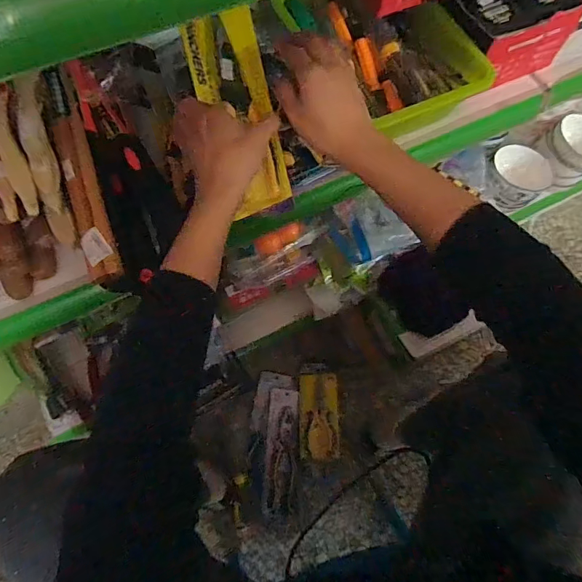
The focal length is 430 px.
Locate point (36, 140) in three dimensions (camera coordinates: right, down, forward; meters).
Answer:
(-0.237, -0.140, 0.396)

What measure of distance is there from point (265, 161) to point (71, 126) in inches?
7.58

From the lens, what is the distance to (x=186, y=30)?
423 mm

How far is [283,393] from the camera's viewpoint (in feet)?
2.843

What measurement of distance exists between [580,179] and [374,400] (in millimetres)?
597

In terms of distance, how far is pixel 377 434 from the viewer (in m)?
0.865

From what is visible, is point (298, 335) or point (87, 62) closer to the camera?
point (87, 62)

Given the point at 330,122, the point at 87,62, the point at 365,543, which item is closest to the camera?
the point at 330,122

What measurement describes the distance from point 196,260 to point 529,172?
0.717 metres

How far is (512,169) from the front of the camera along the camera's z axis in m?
0.831

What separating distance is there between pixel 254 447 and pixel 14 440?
1.630ft

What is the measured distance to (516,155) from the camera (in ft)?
2.745

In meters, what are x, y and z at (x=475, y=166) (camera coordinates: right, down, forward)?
(0.328, -0.222, 0.758)

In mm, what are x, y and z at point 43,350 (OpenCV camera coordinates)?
(-403, 97, 694)

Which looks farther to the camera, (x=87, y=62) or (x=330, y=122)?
(x=87, y=62)

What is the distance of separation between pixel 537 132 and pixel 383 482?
74.6 cm

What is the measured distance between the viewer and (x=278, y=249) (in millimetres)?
670

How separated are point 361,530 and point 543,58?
0.826 m

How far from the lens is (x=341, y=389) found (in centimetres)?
87.8

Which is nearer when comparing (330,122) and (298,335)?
(330,122)

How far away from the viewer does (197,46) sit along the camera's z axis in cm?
43.3

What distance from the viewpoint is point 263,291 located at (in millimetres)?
742

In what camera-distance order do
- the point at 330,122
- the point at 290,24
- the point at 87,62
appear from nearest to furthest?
1. the point at 330,122
2. the point at 87,62
3. the point at 290,24
